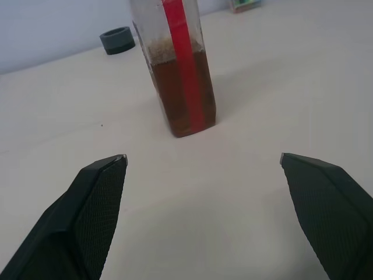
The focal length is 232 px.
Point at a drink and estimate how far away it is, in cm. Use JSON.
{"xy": [180, 93], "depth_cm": 17.2}
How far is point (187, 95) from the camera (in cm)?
17.4
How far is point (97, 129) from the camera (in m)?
0.235
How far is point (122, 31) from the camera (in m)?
0.459
